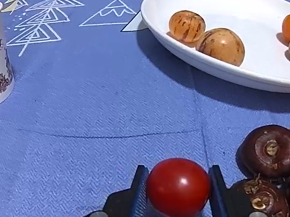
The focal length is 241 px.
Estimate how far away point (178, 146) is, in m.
0.17
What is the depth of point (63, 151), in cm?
15.6
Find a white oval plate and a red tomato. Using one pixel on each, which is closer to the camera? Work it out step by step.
White oval plate: at (259, 79), depth: about 17.4 cm
Red tomato: at (178, 187), depth: about 10.3 cm
Comparison: 10.3 < 17.4
Closer: red tomato
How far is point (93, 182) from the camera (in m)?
0.14
